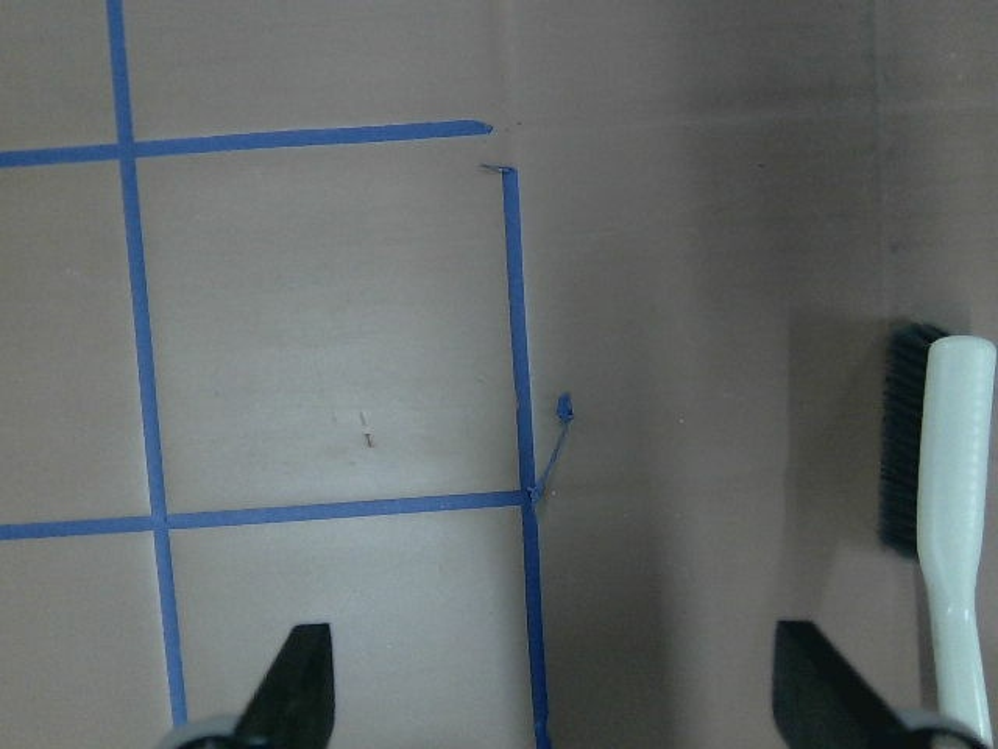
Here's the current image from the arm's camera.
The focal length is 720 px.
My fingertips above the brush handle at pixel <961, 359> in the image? No.
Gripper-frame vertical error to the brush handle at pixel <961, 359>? Up by 0.039 meters.
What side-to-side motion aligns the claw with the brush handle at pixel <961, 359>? Right by 0.248 meters.
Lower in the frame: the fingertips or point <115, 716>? Point <115, 716>.
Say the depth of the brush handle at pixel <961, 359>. 0.414 meters.
